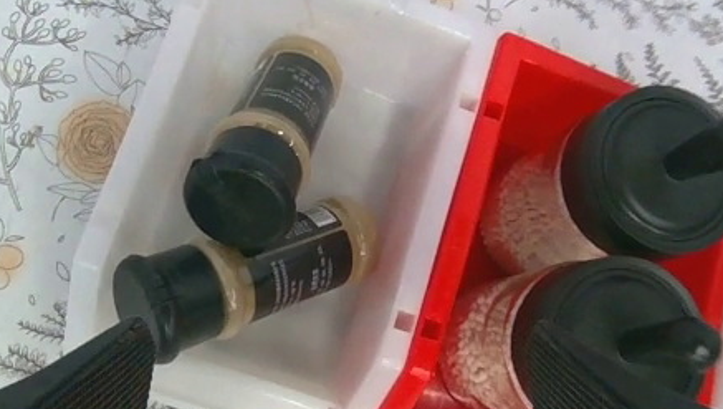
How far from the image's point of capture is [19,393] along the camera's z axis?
0.329 feet

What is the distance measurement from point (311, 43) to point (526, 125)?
0.338 ft

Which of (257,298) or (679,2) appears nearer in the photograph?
(257,298)

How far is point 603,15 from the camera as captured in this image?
39.4 cm

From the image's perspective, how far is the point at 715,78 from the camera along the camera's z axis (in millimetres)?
399

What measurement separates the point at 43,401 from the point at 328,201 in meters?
0.216

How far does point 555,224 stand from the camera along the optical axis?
0.285 m

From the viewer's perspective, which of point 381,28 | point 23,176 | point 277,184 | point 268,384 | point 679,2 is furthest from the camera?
point 679,2

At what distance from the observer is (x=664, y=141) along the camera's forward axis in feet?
0.828

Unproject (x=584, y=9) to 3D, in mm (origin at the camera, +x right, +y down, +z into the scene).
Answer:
(121, -106, 393)

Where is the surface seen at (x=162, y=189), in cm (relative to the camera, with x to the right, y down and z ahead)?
(-7.5, -0.5, 26.9)

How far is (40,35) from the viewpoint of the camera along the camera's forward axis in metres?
0.334

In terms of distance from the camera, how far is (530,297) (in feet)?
0.820

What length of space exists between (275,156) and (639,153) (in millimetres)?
128

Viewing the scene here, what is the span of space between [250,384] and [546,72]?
0.563 feet

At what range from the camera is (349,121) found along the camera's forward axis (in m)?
0.351

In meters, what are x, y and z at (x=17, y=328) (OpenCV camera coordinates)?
(-0.150, 0.054, 0.304)

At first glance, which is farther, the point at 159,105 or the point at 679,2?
the point at 679,2

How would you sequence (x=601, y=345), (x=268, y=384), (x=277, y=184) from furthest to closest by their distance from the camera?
(x=268, y=384) → (x=277, y=184) → (x=601, y=345)

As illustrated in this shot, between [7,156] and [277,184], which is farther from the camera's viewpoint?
[7,156]

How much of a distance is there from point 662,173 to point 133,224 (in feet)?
0.616

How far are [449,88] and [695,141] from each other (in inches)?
3.97

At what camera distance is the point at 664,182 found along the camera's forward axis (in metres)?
0.249
